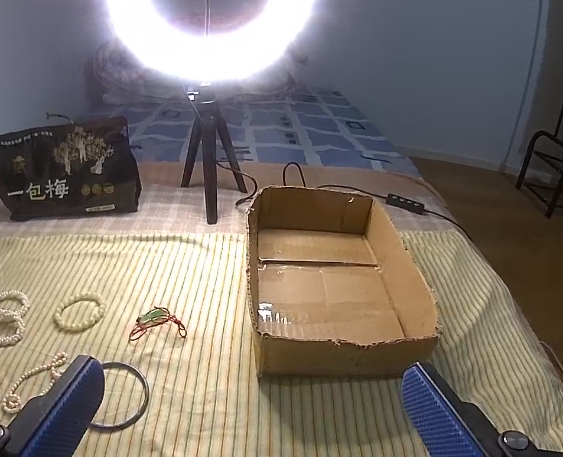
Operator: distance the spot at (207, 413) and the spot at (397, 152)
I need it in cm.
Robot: It comes to 86.3 cm.
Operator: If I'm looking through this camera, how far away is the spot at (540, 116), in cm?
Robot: 177.7 cm or so.
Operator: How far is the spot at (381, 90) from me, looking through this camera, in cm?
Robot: Depth: 175.7 cm.
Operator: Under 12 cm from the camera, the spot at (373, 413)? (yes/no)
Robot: No.
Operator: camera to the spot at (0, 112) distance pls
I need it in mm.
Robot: About 655 mm.
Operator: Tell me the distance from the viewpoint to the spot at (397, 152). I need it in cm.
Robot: It's roughly 95.6 cm from the lens.
